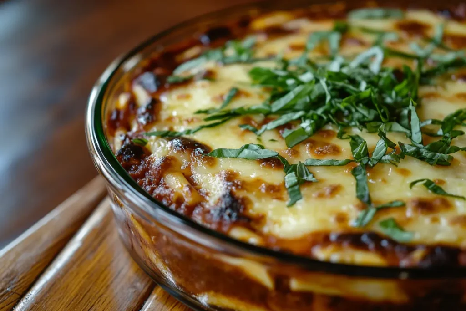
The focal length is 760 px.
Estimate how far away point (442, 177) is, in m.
0.333
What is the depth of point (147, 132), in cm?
37.8
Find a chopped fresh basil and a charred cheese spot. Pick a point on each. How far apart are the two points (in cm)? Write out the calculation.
Chopped fresh basil: pixel (245, 152), depth ≈ 35.0 cm
Charred cheese spot: pixel (192, 150), depth ≈ 35.6 cm
Gap across the image ≈ 2.5 cm
Depth gap = 35.6 - 35.0 = 0.6 cm
Distance = sqrt(gap across the image^2 + depth gap^2) = sqrt(2.5^2 + 0.6^2) = 2.6 cm
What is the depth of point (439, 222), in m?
0.312
